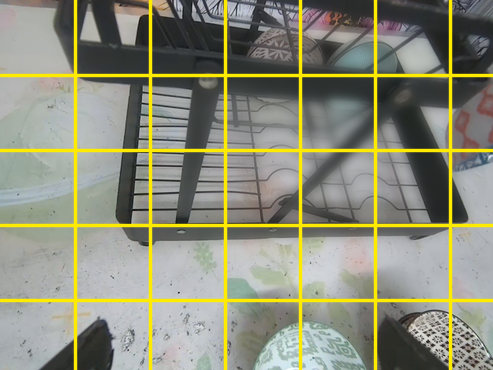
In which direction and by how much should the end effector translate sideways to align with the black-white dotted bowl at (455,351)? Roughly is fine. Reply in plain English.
Maybe 0.22 meters to the right.
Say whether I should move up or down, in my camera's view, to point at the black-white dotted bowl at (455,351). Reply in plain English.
Down, in the image.
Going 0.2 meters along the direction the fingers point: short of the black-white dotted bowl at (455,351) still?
no
